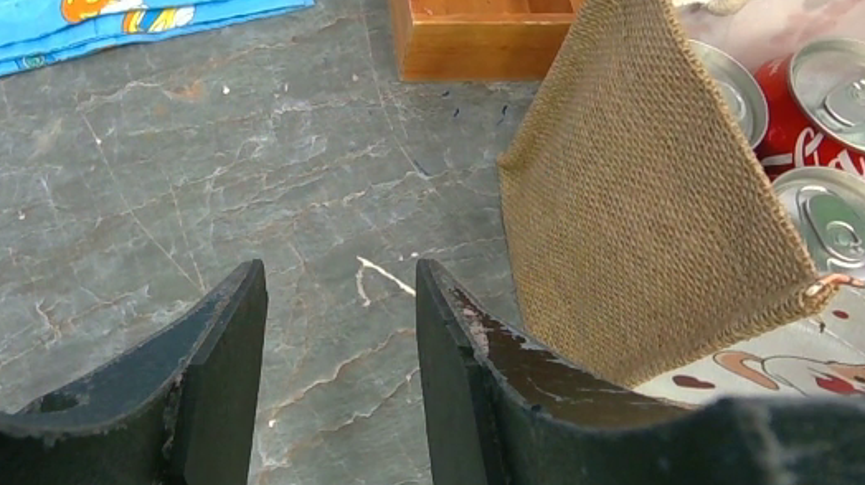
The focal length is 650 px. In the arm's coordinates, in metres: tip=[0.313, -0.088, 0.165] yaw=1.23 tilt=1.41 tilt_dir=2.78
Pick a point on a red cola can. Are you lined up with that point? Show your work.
Red cola can: at (813, 86)
Going straight down, the gripper lands at: (319, 410)
Error right in the picture ≈ 0.177 m
Error up in the picture ≈ 0.090 m
Picture right, in the arm's axes = (cos(yaw), sin(yaw)) = (cos(1.23), sin(1.23)) = (0.334, 0.942)
Picture up, in the arm's axes = (-sin(yaw), cos(yaw)) = (-0.942, 0.334)
Move = error right × picture right + error up × picture up = 0.177 × (0.334, 0.942) + 0.090 × (-0.942, 0.334) = (-0.026, 0.197) m
New position = tip + move = (0.313, -0.088) + (-0.026, 0.197) = (0.287, 0.109) m
Distance to move = √((-0.026)² + 0.197²) = 0.199 m
Lined up (within 0.02 m)? 0.199 ≥ 0.02, so no
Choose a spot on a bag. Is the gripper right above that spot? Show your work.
Bag: at (659, 254)
Going straight down, the gripper lands at: (319, 410)
Error right in the picture ≈ 0.108 m
Error up in the picture ≈ 0.028 m
Picture right, in the arm's axes = (cos(yaw), sin(yaw)) = (cos(1.23), sin(1.23)) = (0.334, 0.942)
Picture up, in the arm's axes = (-sin(yaw), cos(yaw)) = (-0.942, 0.334)
Move = error right × picture right + error up × picture up = 0.108 × (0.334, 0.942) + 0.028 × (-0.942, 0.334) = (0.010, 0.111) m
New position = tip + move = (0.313, -0.088) + (0.010, 0.111) = (0.323, 0.023) m
Distance to move = √(0.010² + 0.111²) = 0.111 m
Lined up (within 0.02 m)? 0.111 ≥ 0.02, so no
